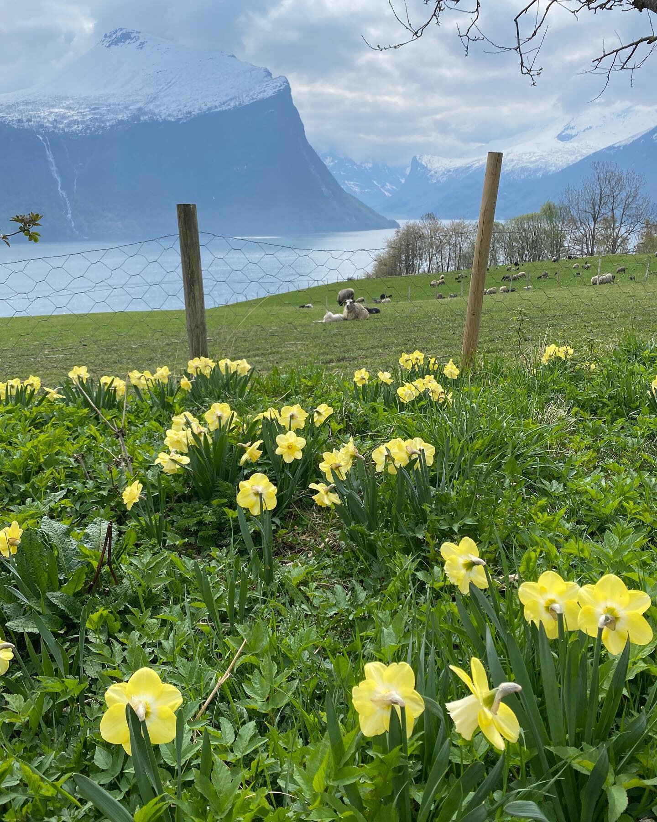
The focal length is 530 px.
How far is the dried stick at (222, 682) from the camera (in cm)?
103.5
